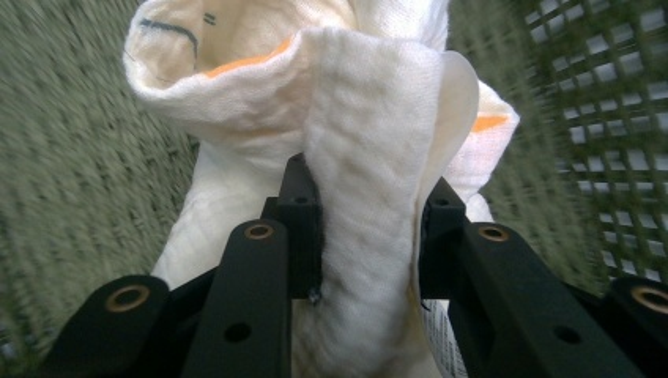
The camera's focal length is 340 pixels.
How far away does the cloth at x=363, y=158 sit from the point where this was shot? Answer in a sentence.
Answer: From the viewpoint of this photo, the cloth at x=363, y=158 is 8.7 cm away.
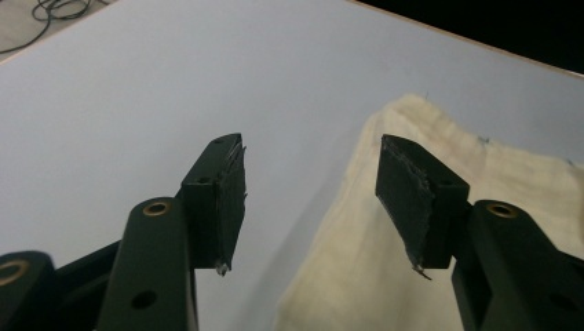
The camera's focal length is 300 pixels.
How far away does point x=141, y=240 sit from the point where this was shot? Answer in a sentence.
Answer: From the viewpoint of this photo, point x=141, y=240 is 6.3 cm away.
